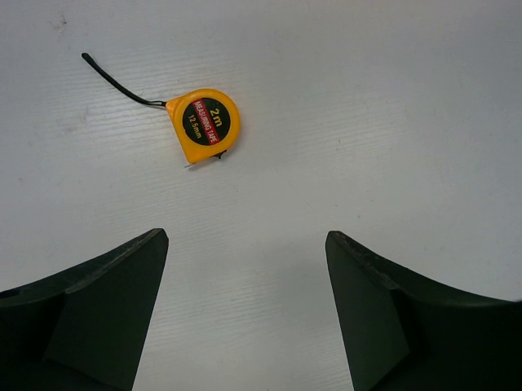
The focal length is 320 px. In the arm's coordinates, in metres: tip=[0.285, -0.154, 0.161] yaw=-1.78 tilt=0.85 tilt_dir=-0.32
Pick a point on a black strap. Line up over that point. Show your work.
Black strap: at (112, 80)
Where the gripper would land: (232, 213)
Gap right in the picture ≈ -0.104 m
Gap up in the picture ≈ 0.116 m
Picture right, in the arm's axes = (cos(yaw), sin(yaw)) = (cos(-1.78), sin(-1.78)) = (-0.208, -0.978)
Picture up, in the arm's axes = (-sin(yaw), cos(yaw)) = (0.978, -0.208)
Move = gap right × picture right + gap up × picture up = -0.104 × (-0.208, -0.978) + 0.116 × (0.978, -0.208) = (0.135, 0.078) m
Target = tip + move = (0.285, -0.154) + (0.135, 0.078) = (0.420, -0.076) m
Distance to move = √(0.135² + 0.078²) = 0.156 m
Already lined up (within 0.02 m)? 0.156 ≥ 0.02, so no
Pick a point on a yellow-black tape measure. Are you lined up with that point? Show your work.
Yellow-black tape measure: at (203, 123)
Where the gripper would land: (232, 213)
Gap right in the picture ≈ -0.026 m
Gap up in the picture ≈ 0.077 m
Picture right, in the arm's axes = (cos(yaw), sin(yaw)) = (cos(-1.78), sin(-1.78)) = (-0.208, -0.978)
Picture up, in the arm's axes = (-sin(yaw), cos(yaw)) = (0.978, -0.208)
Move = gap right × picture right + gap up × picture up = -0.026 × (-0.208, -0.978) + 0.077 × (0.978, -0.208) = (0.081, 0.009) m
Target = tip + move = (0.285, -0.154) + (0.081, 0.009) = (0.366, -0.145) m
Distance to move = √(0.081² + 0.009²) = 0.081 m
Lined up (within 0.02 m)? 0.081 ≥ 0.02, so no
